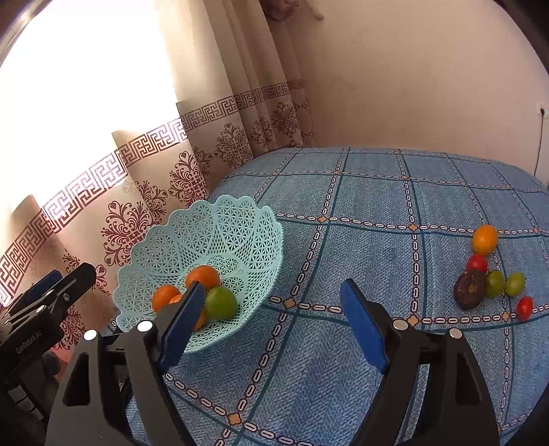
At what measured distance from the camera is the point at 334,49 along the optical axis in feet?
2.311

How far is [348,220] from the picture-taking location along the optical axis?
26.5 cm

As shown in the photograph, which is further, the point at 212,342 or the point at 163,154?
the point at 163,154

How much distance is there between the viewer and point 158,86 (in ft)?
0.967

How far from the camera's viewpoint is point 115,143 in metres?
0.250

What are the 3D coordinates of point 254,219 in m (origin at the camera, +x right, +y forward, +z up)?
(-0.022, 0.260, 0.009)

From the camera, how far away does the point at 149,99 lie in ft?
0.985

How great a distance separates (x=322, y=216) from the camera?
0.287 metres

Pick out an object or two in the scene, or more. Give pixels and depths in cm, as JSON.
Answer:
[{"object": "blue checked cloth", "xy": [377, 192], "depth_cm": 29.7}, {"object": "wall", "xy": [412, 86], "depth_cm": 66.2}, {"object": "bed", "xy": [326, 377], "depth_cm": 13.7}]

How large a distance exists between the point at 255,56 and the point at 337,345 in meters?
0.788

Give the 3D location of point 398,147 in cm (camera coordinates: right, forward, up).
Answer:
(64.8, 89.7, 40.9)

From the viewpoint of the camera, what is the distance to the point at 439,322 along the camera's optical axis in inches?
5.35

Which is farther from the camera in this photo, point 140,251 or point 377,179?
point 377,179

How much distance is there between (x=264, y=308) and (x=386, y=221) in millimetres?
188

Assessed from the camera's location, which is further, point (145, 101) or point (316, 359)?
point (145, 101)

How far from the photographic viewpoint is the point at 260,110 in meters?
0.604

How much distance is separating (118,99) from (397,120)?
1098mm

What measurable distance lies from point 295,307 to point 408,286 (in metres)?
0.119
